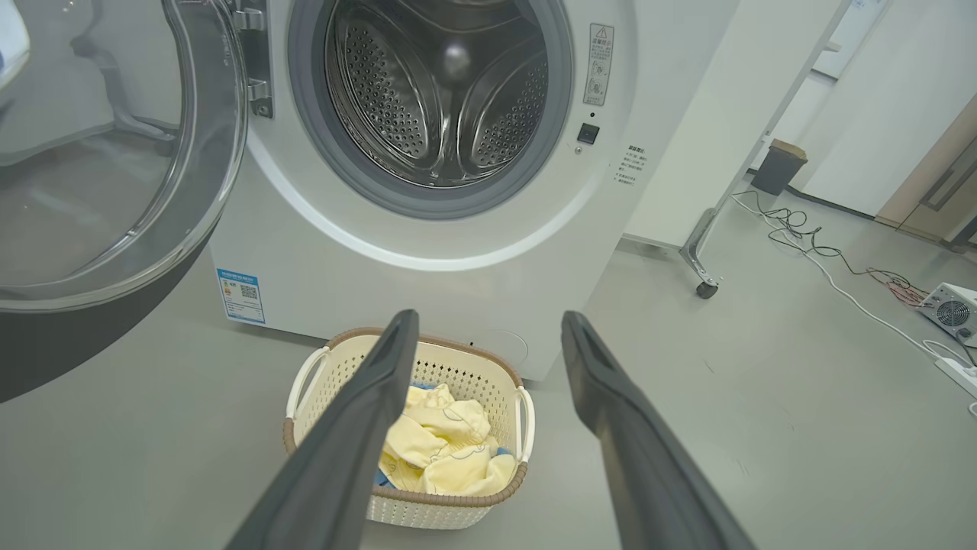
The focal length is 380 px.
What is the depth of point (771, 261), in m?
1.561
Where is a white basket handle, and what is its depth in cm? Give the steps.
Position in the image: (324, 350)
Opposite edges: (285, 414), (321, 347)
Apparent span = √((321 - 285)² + (414 - 347)²) = 76 px
True span ≈ 8.8 cm
Depth = focal length × true span / apparent span = 380 × 8.8 / 76 = 44.0 cm
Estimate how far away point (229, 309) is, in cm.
61.6
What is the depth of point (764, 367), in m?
0.945
